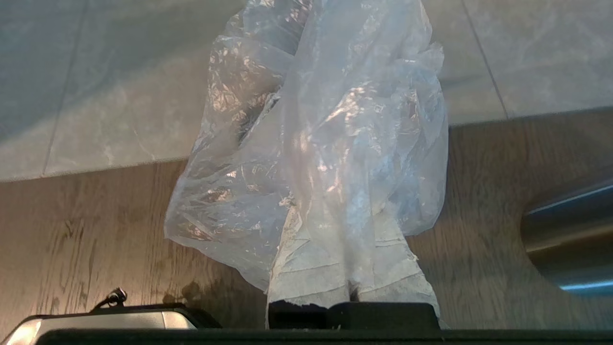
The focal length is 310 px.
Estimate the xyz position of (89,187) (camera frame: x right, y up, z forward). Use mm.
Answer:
(-566, -30, 803)

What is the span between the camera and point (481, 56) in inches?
33.40

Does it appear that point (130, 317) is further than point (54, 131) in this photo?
No

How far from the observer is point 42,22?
105.1cm

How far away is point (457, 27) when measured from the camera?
89.3 cm

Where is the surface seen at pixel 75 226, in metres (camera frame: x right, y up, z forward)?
(-0.576, -0.128, 0.768)

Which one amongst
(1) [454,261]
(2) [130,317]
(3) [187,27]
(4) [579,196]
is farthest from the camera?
(3) [187,27]

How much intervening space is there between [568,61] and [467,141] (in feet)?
1.252

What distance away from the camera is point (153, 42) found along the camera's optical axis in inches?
38.16

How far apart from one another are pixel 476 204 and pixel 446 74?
0.355 metres

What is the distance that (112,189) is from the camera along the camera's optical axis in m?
0.794

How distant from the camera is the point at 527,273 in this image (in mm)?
655

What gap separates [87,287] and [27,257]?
185mm

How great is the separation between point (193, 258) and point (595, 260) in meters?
0.794

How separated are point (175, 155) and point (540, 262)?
89.3 centimetres

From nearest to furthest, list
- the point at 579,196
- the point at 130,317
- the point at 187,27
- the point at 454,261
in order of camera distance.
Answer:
1. the point at 130,317
2. the point at 579,196
3. the point at 454,261
4. the point at 187,27

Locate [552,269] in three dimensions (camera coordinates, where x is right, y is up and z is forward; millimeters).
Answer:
(509, -193, 631)

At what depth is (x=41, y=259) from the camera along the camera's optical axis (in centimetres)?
74.7

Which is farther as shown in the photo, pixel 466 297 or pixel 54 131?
pixel 54 131

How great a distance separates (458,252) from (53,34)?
1383mm

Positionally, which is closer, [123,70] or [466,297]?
[466,297]

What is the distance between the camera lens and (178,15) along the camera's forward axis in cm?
100.2

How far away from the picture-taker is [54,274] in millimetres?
732
